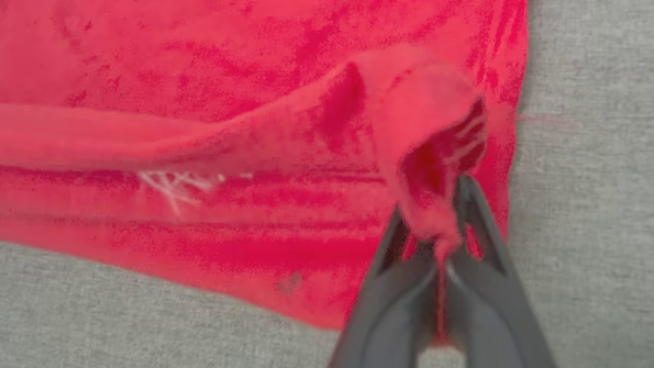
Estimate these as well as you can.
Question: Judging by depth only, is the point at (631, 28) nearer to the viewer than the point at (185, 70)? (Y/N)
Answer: Y.

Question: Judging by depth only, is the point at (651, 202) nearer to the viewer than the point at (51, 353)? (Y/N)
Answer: Y.

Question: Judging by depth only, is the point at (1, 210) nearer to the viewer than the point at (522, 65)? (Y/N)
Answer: N.

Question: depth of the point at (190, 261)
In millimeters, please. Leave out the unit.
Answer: 198

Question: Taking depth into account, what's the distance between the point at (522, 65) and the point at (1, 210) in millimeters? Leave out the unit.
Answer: 203

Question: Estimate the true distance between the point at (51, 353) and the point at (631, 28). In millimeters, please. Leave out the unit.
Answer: 232

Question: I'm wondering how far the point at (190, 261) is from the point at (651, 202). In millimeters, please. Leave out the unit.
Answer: 153

